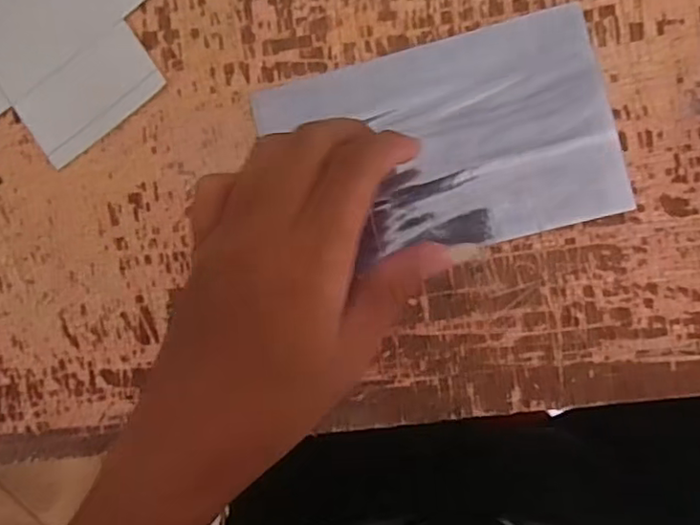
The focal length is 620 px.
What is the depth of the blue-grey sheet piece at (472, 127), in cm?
30.9
